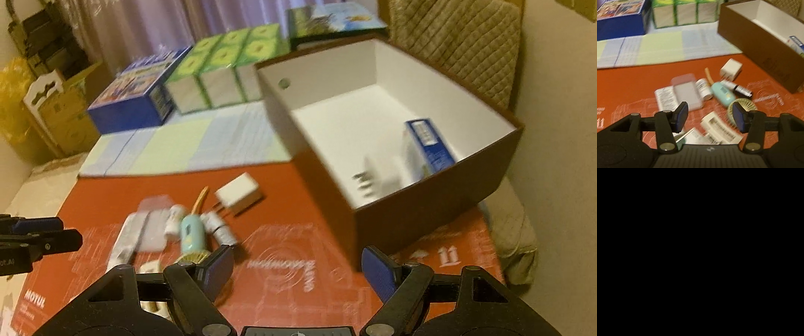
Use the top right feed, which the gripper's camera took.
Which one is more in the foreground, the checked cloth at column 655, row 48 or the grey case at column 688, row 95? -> the grey case
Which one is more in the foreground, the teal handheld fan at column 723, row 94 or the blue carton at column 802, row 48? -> the teal handheld fan
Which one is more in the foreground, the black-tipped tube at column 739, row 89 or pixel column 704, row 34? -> the black-tipped tube at column 739, row 89
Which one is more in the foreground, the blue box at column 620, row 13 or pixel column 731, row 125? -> pixel column 731, row 125
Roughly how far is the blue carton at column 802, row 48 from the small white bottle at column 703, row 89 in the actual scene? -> about 34.7 cm
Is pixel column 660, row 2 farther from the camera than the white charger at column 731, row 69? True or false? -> true
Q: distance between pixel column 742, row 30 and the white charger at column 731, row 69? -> about 12.9 cm
